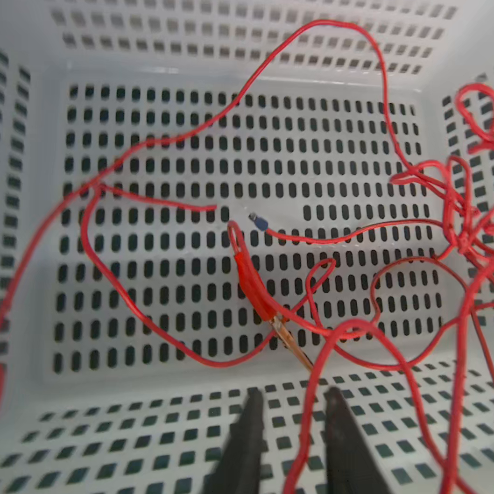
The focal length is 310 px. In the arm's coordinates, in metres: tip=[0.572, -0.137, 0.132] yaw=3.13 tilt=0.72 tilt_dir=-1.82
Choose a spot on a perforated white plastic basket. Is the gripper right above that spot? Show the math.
Perforated white plastic basket: at (19, 67)
Where the gripper would land: (255, 358)
Offset right in the image ≈ -0.143 m
Offset up in the image ≈ 0.159 m
Image right, in the arm's axes = (cos(yaw), sin(yaw)) = (cos(3.13), sin(3.13)) = (-1.000, 0.012)
Image up, in the arm's axes = (-sin(yaw), cos(yaw)) = (-0.012, -1.000)
Move = offset right * image right + offset up * image up = -0.143 * (-1.000, 0.012) + 0.159 * (-0.012, -1.000) = (0.141, -0.161) m
Target = tip + move = (0.572, -0.137) + (0.141, -0.161) = (0.713, -0.298) m
Distance to move = sqrt(0.141^2 + (-0.161)^2) = 0.214 m
Lined up (within 0.02 m)? 0.214 >= 0.02, so no
